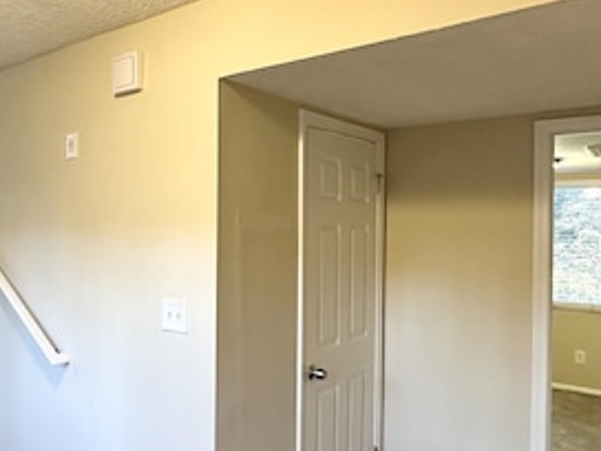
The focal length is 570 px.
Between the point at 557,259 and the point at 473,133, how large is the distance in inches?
148

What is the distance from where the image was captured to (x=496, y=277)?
317 cm

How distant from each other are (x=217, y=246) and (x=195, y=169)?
0.99 feet

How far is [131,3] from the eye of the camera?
6.76 feet

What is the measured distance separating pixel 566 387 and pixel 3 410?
536 cm

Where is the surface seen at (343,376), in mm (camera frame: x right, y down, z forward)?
(167, 759, 3017)

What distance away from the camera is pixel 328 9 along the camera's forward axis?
6.10ft

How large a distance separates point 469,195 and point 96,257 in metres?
1.93

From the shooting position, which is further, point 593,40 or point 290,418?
point 290,418

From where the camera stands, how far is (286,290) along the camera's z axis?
8.26 ft

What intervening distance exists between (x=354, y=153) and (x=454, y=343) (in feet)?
3.66

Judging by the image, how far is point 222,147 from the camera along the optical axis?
6.87 feet

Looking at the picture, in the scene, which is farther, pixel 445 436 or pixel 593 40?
pixel 445 436

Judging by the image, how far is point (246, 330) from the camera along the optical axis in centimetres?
225

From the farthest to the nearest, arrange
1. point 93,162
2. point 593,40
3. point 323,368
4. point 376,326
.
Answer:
point 376,326 > point 323,368 > point 93,162 > point 593,40

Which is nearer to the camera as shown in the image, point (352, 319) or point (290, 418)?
point (290, 418)

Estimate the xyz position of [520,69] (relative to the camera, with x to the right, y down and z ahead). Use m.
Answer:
(0.70, -0.54, 2.24)

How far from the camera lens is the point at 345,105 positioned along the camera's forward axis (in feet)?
8.77

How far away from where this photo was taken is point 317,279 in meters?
2.76

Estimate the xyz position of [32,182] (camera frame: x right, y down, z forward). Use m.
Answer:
(-1.35, -0.22, 2.62)

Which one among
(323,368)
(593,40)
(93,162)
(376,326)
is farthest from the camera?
(376,326)

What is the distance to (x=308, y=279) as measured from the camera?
268 centimetres

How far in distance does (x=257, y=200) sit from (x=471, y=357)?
1.55 m
